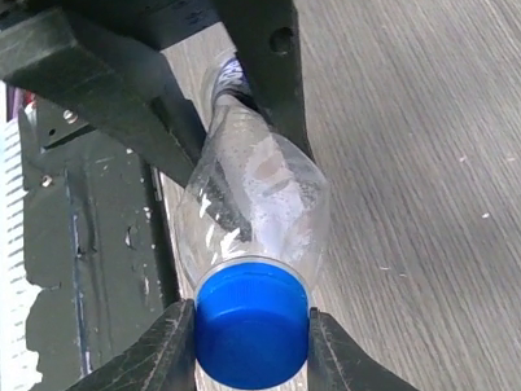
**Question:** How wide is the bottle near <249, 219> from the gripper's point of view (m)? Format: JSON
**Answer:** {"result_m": 0.049}

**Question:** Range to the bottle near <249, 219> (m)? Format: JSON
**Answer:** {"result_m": 0.160}

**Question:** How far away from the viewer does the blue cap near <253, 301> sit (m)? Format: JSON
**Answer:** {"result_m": 0.135}

